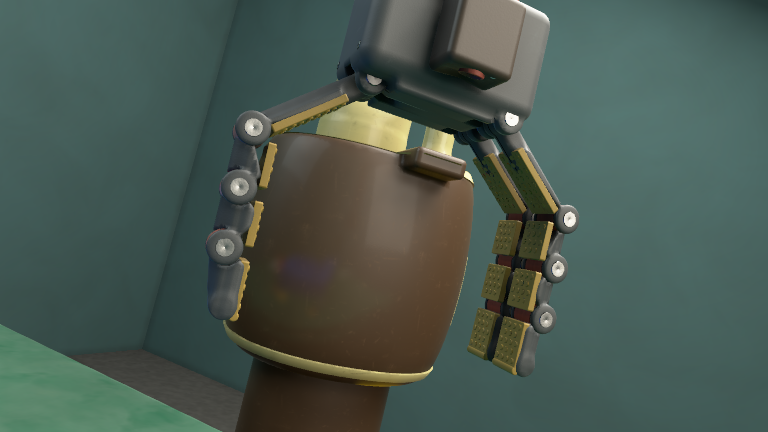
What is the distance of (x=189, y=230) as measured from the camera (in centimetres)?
316.7

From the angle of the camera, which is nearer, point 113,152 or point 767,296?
point 767,296

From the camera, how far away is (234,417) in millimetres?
2442

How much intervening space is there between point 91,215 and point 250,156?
289.6cm

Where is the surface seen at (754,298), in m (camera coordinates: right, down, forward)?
(1.444, 0.322, 1.972)

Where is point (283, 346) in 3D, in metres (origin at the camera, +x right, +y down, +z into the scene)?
(-0.141, 0.183, 0.710)

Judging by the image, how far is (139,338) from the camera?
3.128 meters

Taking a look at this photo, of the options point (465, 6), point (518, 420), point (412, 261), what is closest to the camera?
point (465, 6)

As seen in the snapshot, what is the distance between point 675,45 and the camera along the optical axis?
87.98 inches

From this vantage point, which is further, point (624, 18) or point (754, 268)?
point (624, 18)

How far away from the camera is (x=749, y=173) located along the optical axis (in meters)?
2.047

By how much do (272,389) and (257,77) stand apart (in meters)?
2.704

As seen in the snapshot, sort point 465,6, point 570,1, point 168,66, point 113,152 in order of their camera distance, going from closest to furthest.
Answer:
point 465,6 → point 570,1 → point 113,152 → point 168,66

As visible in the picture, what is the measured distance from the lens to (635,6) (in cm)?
232.9

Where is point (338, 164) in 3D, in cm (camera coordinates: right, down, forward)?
(-6.5, -7.3, 71.8)

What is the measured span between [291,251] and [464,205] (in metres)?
0.282

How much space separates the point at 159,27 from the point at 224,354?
1.889 metres

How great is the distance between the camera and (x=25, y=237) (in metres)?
2.414

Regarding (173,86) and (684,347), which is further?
(173,86)

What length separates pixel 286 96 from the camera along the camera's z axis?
3.039m

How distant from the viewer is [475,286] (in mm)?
2407

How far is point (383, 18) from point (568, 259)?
2223mm

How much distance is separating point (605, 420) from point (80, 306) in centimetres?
266.2
